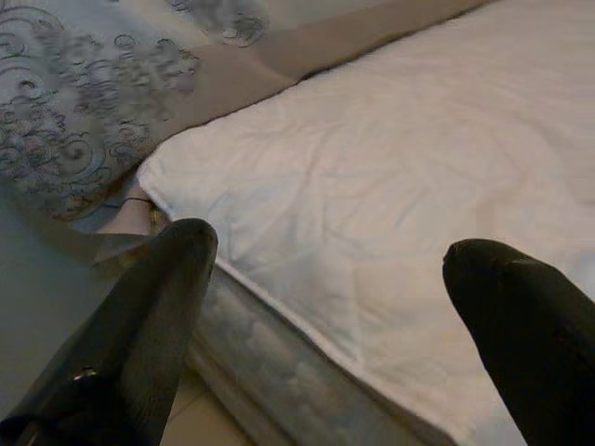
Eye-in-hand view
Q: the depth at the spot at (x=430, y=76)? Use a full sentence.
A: From the lens, the spot at (x=430, y=76) is about 587 mm away.
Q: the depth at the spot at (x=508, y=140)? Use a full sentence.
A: From the lens, the spot at (x=508, y=140) is about 402 mm away.
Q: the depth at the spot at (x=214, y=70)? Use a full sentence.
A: From the lens, the spot at (x=214, y=70) is about 515 mm away.
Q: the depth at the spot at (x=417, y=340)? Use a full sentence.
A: From the lens, the spot at (x=417, y=340) is about 245 mm away.
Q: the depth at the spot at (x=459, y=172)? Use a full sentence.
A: From the lens, the spot at (x=459, y=172) is about 364 mm away.
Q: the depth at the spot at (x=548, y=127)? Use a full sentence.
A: From the lens, the spot at (x=548, y=127) is about 414 mm away.
